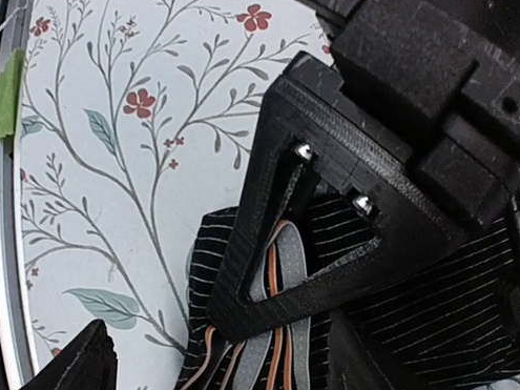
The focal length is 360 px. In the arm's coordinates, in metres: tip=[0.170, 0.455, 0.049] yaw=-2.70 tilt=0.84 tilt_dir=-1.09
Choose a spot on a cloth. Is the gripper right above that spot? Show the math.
Cloth: at (439, 321)
Going straight down, the gripper lands at: (222, 331)
Offset right in the picture ≈ 0.081 m
Offset up in the picture ≈ -0.007 m (measured parallel to the ground, though from here the point appears above the landing spot)
Picture right, in the arm's axes = (cos(yaw), sin(yaw)) = (cos(-2.70), sin(-2.70)) = (-0.904, -0.427)
Picture up, in the arm's axes = (-sin(yaw), cos(yaw)) = (0.427, -0.904)
Move = offset right * picture right + offset up * picture up = 0.081 * (-0.904, -0.427) + (-0.007) * (0.427, -0.904) = (-0.076, -0.028) m
Goal = tip + move = (0.170, 0.455) + (-0.076, -0.028) = (0.094, 0.427) m
Distance to move = sqrt((-0.076)^2 + (-0.028)^2) = 0.081 m
Lined up (within 0.02 m)? 0.081 >= 0.02, so no
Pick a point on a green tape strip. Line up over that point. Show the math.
Green tape strip: at (0, 114)
Going straight down, the gripper lands at: (222, 331)
Offset right in the picture ≈ -0.130 m
Offset up in the picture ≈ 0.108 m
Picture right, in the arm's axes = (cos(yaw), sin(yaw)) = (cos(-2.70), sin(-2.70)) = (-0.904, -0.427)
Picture up, in the arm's axes = (-sin(yaw), cos(yaw)) = (0.427, -0.904)
Move = offset right * picture right + offset up * picture up = -0.130 * (-0.904, -0.427) + 0.108 * (0.427, -0.904) = (0.164, -0.042) m
Goal = tip + move = (0.170, 0.455) + (0.164, -0.042) = (0.334, 0.413) m
Distance to move = sqrt(0.164^2 + (-0.042)^2) = 0.169 m
Lined up to begin with (within 0.02 m)? 0.169 >= 0.02, so no
